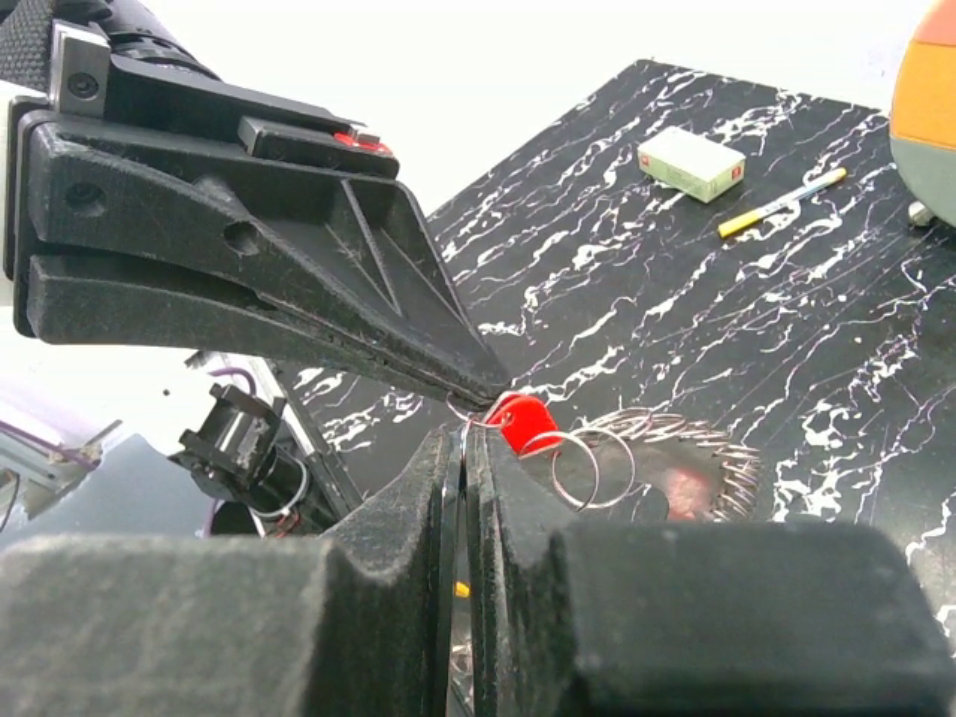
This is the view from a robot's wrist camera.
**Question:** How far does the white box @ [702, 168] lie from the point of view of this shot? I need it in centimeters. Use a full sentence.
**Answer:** The white box @ [702, 168] sits 63.7 cm from the camera.

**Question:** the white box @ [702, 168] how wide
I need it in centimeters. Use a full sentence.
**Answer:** The width across the white box @ [702, 168] works out to 6.5 cm.

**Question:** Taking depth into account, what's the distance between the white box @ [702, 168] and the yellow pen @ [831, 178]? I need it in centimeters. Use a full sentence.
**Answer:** The 3D distance between the white box @ [702, 168] and the yellow pen @ [831, 178] comes to 12.8 cm.

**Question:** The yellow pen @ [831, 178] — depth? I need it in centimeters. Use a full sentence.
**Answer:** The camera sees the yellow pen @ [831, 178] at a depth of 60.2 cm.

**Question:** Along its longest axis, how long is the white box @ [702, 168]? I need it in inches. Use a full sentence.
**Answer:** Based on the photo, the length of the white box @ [702, 168] is estimated at 4.8 in.

